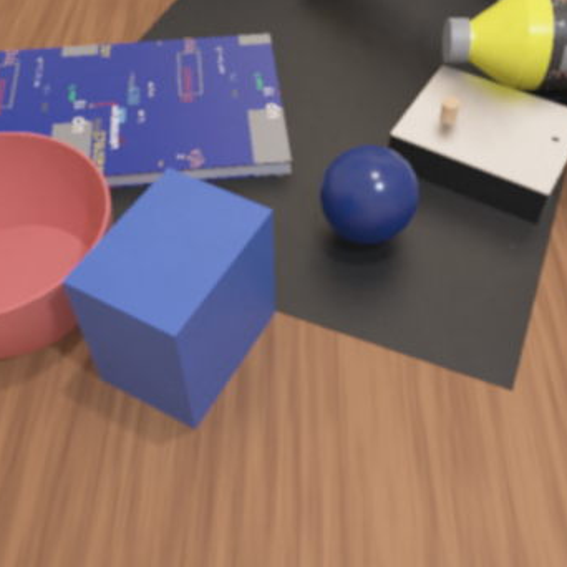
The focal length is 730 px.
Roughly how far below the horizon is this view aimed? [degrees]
53
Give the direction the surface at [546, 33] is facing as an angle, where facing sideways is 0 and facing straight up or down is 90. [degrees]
42
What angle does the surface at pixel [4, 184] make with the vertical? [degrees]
18
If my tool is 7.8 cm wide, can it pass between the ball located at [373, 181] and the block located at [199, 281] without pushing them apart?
No.
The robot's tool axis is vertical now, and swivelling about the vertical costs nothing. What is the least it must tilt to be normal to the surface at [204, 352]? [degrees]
90
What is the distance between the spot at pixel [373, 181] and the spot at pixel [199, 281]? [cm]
12.8
